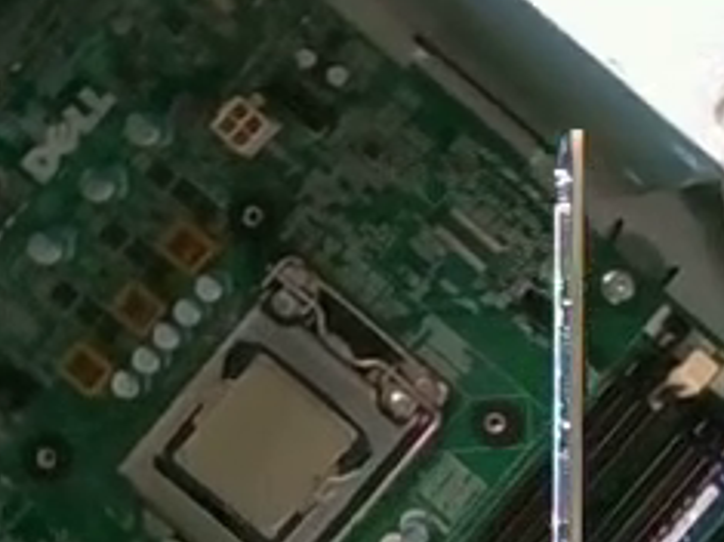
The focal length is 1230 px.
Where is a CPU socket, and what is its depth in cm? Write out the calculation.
Position in the image: (309, 411)
Endpoints: (201, 371), (365, 510)
Span in pixels = √((365 - 201)² + (510 - 371)²) = 215 px
Real span ≈ 5.0 cm
Distance = focal length · real span / span in pixels = 1230 · 5.0 / 215 = 28.6 cm
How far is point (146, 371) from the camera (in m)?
0.28
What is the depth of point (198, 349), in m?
0.29
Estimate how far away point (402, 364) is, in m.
0.29
